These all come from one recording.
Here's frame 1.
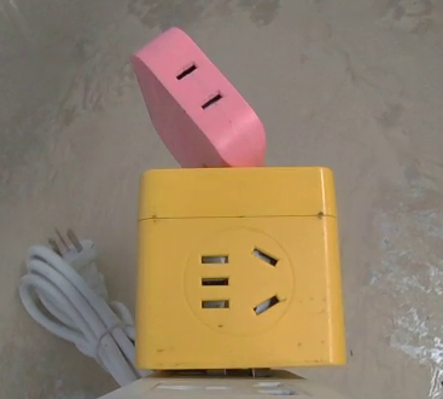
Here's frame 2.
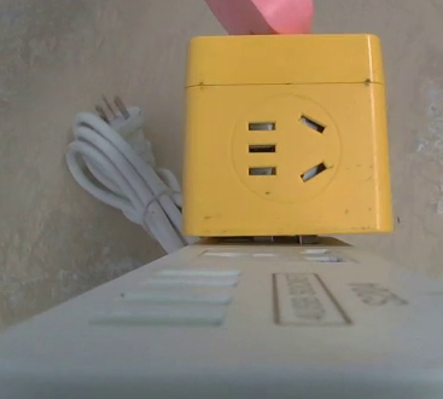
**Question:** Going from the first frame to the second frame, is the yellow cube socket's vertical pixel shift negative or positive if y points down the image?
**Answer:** Negative

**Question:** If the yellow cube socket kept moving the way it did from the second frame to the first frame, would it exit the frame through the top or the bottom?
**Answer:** The bottom

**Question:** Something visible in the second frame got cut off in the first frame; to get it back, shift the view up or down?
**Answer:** Down

